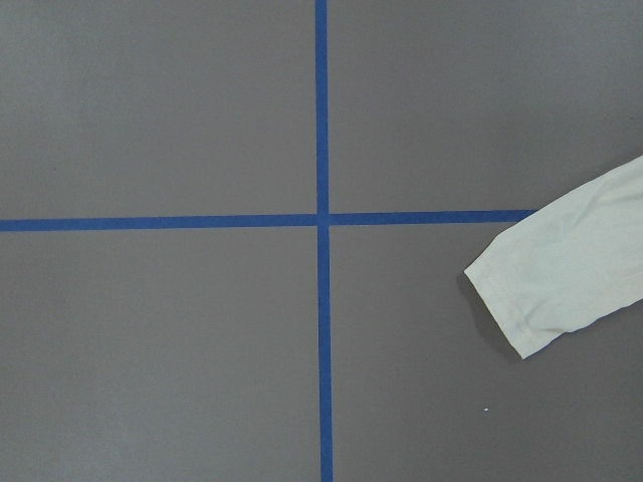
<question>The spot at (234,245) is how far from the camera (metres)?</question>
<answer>I'd estimate 0.389 m.</answer>
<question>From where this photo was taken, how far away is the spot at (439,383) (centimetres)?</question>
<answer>38.3 cm.</answer>
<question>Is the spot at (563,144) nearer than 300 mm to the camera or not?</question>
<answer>No</answer>
